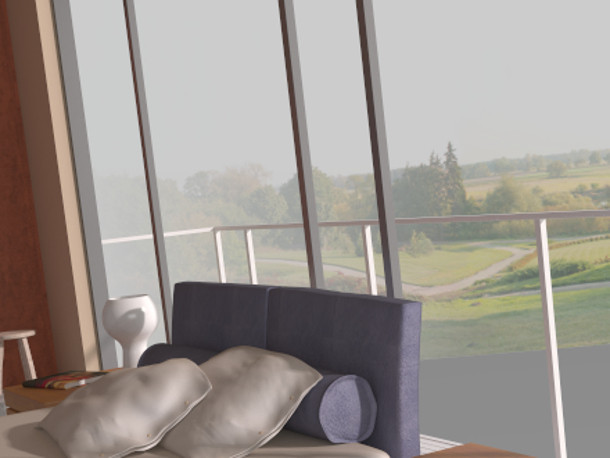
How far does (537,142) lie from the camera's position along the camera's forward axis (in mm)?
23032

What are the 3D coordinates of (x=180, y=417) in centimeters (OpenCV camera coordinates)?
(-35, 54, 355)

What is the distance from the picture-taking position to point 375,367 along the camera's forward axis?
11.2ft

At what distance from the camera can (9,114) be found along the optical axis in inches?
294

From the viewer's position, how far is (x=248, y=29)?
2409cm

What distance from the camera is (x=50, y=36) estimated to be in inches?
275

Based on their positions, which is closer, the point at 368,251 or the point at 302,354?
the point at 302,354

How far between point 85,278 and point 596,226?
56.4 feet

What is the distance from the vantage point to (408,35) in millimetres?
23436

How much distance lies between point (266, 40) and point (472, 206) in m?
5.03

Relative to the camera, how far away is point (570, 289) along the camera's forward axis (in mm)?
23051

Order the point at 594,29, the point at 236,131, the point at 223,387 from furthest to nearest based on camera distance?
1. the point at 236,131
2. the point at 594,29
3. the point at 223,387

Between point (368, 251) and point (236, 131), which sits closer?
point (368, 251)

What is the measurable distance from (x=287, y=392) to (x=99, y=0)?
22.1 metres

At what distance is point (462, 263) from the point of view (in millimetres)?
23470

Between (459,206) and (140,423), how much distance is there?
66.1 feet

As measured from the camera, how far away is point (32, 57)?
7.15 metres

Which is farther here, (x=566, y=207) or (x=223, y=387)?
(x=566, y=207)

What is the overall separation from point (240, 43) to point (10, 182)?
55.8 ft

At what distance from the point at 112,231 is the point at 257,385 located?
71.3ft

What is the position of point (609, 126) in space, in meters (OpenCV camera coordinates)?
(5.68, -1.92, 22.74)

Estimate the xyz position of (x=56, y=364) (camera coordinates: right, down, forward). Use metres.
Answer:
(-1.49, 0.82, 7.55)

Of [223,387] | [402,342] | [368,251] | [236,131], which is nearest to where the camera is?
[402,342]
